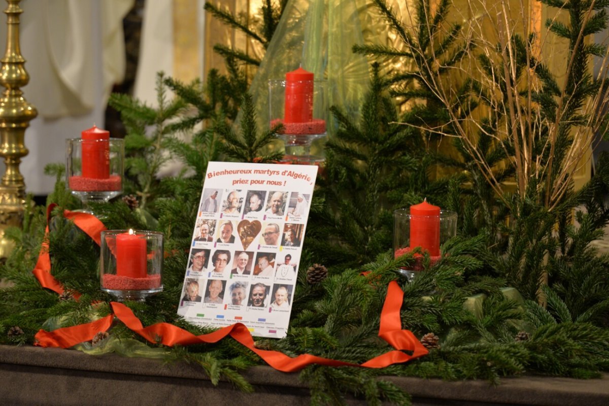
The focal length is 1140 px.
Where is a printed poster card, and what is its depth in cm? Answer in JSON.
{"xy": [247, 246], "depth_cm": 213.2}
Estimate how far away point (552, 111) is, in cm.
218.9
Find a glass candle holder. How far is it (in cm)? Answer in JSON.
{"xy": [299, 115], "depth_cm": 231.7}
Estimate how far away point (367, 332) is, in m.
2.04
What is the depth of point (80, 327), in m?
2.06
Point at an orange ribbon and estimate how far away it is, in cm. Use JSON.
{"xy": [234, 332], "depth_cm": 203.6}
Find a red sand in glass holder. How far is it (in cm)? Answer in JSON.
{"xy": [130, 282], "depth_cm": 205.7}
